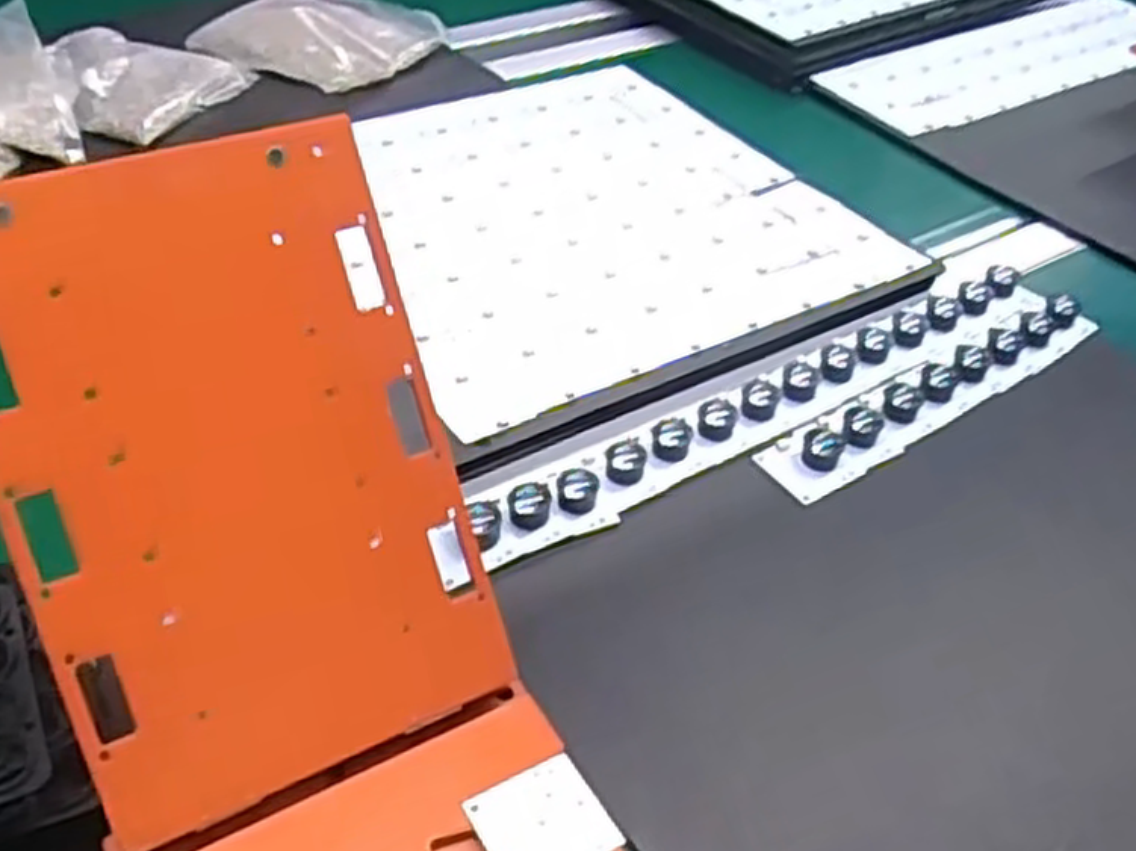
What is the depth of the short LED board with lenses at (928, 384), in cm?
66.2
